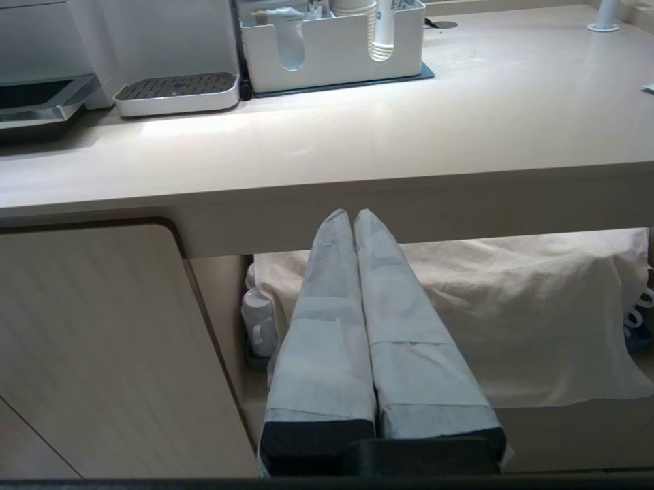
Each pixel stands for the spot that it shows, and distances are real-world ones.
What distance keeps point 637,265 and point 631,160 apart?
0.39m

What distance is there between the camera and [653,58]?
0.74 metres

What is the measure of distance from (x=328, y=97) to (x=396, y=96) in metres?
0.11

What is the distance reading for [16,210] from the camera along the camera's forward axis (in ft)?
1.69

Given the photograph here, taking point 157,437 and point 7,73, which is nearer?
point 7,73

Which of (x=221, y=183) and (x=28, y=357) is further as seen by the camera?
(x=28, y=357)

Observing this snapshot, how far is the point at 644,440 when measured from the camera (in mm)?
977

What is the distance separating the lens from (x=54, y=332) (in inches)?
25.83

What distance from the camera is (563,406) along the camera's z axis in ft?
2.80

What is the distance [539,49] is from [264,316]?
0.70m

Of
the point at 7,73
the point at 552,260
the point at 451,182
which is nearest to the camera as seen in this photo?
the point at 451,182

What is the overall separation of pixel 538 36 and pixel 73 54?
0.83 metres

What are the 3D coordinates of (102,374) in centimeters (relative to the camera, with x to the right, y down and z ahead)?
(-37.7, 21.8, 73.0)

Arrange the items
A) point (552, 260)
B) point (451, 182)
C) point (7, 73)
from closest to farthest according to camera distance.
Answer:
1. point (451, 182)
2. point (7, 73)
3. point (552, 260)

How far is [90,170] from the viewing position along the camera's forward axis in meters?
0.57

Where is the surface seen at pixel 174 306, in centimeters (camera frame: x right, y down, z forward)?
(-21.5, 8.7, 62.1)

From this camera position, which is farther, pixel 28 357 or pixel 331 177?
pixel 28 357

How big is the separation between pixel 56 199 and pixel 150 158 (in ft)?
0.41

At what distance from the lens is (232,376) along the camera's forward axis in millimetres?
779

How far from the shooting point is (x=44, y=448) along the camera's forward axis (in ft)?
2.96

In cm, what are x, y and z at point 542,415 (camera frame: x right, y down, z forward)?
(41.6, 33.1, 86.5)

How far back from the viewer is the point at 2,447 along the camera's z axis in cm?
90.0

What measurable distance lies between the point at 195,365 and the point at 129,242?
0.876ft
